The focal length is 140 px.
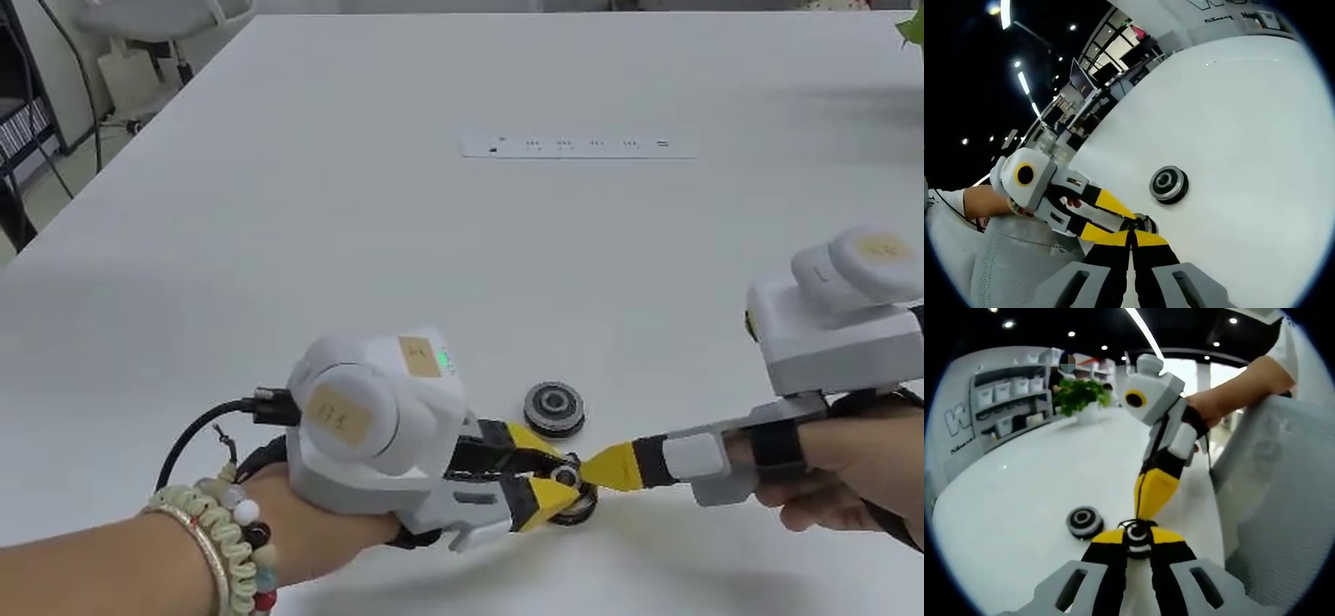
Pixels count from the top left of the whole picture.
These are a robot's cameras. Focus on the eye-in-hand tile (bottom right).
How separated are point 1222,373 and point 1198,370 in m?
0.926

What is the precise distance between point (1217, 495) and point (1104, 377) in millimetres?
4602

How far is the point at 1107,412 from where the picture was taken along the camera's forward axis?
122.3 cm

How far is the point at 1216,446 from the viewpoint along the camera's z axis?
2.552 meters

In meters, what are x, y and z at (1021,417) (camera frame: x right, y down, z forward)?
(-1.861, -0.800, 1.585)

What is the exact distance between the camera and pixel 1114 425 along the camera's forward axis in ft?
2.108

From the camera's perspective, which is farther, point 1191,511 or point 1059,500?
point 1059,500

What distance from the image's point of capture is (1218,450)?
7.822 feet

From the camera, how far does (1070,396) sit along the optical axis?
2.034ft

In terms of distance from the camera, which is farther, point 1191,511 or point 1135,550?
point 1191,511

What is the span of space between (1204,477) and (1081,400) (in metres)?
0.705

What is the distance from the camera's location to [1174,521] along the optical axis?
0.153m

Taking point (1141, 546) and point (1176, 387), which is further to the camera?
point (1176, 387)

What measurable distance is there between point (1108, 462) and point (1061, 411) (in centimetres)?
62.8

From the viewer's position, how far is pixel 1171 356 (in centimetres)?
364.7

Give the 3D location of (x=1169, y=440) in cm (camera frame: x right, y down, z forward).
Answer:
(3.4, -2.3, 12.2)

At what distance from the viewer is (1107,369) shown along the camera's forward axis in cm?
356.8

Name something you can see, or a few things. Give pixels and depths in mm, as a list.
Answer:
- wheel (1137, 532): 120 mm
